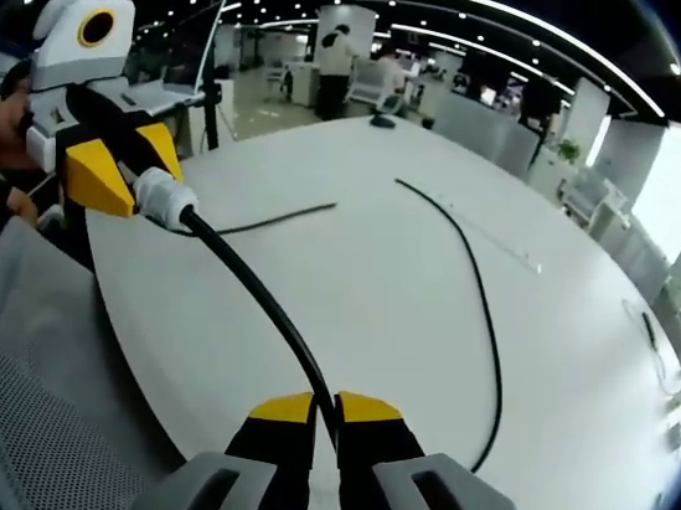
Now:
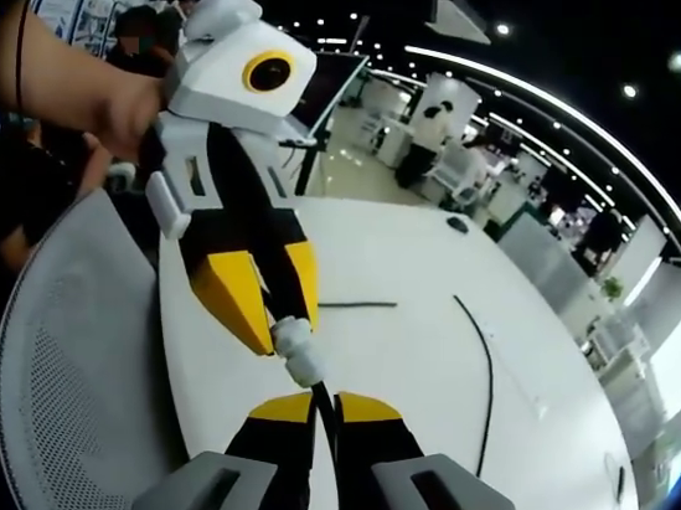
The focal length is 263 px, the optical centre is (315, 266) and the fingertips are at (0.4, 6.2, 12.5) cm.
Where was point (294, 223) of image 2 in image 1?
[144, 116]
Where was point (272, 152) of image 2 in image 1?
[123, 86]
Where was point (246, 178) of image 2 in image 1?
[96, 102]
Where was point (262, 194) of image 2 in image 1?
[112, 106]
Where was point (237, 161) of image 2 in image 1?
[89, 96]
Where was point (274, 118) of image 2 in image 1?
[115, 59]
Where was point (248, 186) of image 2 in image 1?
[98, 105]
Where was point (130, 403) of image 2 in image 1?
[96, 398]
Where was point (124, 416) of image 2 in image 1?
[92, 412]
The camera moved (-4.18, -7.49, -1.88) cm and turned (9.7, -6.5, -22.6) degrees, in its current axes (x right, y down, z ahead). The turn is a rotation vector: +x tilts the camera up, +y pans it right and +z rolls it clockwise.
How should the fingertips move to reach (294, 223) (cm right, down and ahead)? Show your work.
Match in image 1: (144, 116)
Lens distortion: too large to triangulate
Depth ≈ 14.5 cm
Right of the camera = (x - centre x) · depth / focal length = (294 - 315) · 14.5 / 263 = -1.2 cm
Down from the camera = (y - centre y) · depth / focal length = (223 - 266) · 14.5 / 263 = -2.4 cm
Offset = (right, down, depth) - fingertips = (-1.2, -2.4, 14.5) - (0.4, 6.2, 12.5) = (-1.6, -8.6, 2.0) cm
Would the fingertips close on that exact spot? no
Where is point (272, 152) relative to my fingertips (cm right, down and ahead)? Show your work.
Match in image 1: (123, 86)
Lens distortion: too large to triangulate
Depth ≈ 15.9 cm
Right of the camera ≈ -2.8 cm
Down from the camera ≈ -7.5 cm
Offset = (right, down, depth) - fingertips = (-2.8, -7.5, 15.9) - (0.4, 6.2, 12.5) = (-3.2, -13.7, 3.4) cm
Would the fingertips close on that exact spot? no
